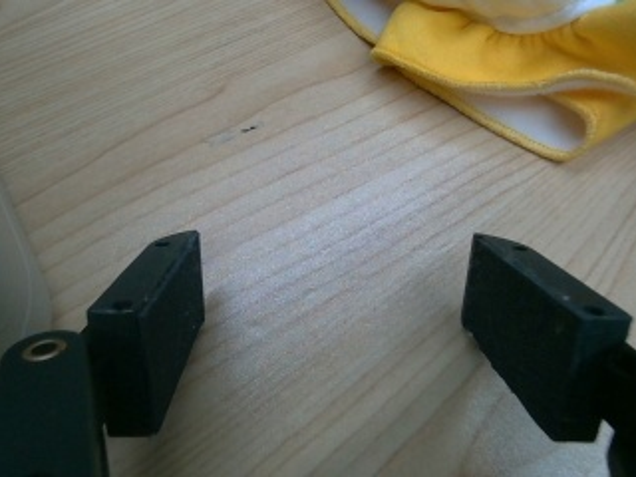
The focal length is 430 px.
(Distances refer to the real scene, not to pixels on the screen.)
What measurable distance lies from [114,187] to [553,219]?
0.411 ft

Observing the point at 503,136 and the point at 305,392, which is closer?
the point at 305,392

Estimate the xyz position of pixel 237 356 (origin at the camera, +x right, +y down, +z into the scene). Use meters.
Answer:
(-0.019, 0.028, 0.100)

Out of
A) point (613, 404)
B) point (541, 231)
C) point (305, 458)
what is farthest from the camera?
point (541, 231)

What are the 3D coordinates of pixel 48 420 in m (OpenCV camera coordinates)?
(-0.031, 0.021, 0.048)

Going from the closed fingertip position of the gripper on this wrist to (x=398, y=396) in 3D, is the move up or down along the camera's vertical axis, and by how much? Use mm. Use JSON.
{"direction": "down", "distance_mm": 28}

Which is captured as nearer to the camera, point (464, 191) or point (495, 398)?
point (495, 398)

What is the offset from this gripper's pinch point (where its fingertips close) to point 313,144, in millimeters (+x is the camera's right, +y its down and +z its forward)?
(-4, -37, 20)

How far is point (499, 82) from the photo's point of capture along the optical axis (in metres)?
0.135

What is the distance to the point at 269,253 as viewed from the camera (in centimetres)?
11.4

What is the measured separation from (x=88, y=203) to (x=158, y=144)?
28 mm

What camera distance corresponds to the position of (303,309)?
10.7cm

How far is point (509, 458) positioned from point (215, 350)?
68 mm

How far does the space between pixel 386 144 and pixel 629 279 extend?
7.4 cm

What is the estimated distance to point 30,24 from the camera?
15.6 cm

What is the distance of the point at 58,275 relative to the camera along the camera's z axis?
4.23 inches

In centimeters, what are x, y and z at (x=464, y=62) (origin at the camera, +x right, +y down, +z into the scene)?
(4.6, -5.5, 13.8)

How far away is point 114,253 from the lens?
112mm

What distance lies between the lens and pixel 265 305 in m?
0.107

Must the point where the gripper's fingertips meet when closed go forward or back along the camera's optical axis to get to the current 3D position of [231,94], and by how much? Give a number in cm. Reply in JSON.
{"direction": "forward", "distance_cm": 2.9}

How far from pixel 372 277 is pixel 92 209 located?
0.262 ft

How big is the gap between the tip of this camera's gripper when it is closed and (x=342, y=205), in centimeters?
1.9

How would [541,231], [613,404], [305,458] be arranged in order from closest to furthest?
1. [613,404]
2. [305,458]
3. [541,231]

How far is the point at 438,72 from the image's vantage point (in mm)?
135

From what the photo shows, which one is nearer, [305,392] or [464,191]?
[305,392]

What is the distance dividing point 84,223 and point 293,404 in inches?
2.94

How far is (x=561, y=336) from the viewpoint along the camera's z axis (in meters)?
0.067
